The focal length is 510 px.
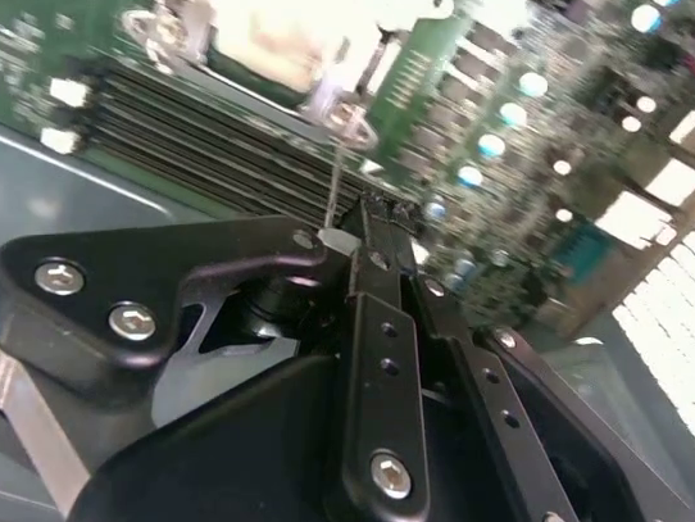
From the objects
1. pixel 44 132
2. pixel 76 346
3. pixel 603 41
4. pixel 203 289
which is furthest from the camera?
pixel 44 132

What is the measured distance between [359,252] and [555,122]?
124mm

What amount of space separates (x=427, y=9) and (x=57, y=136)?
0.145 meters

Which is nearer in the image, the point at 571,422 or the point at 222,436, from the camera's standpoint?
the point at 222,436

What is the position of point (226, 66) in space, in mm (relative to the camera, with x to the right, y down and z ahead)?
(-45, -73, 187)

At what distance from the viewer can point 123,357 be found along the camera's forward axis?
0.210 feet

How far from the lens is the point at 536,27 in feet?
0.595

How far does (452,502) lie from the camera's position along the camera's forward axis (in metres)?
0.071

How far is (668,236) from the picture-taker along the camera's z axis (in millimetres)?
191

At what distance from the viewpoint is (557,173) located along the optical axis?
8.29 inches

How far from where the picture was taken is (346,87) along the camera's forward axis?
19.0 cm

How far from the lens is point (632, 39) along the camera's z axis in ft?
0.599

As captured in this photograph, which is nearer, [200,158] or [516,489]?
[516,489]

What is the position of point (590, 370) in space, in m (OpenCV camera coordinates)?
(0.090, 0.040, 0.189)

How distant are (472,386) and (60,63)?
0.636ft

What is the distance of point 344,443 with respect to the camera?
6.4 cm

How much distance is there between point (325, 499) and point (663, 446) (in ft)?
0.474

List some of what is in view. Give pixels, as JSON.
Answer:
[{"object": "thin wire locking lever", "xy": [336, 176]}]
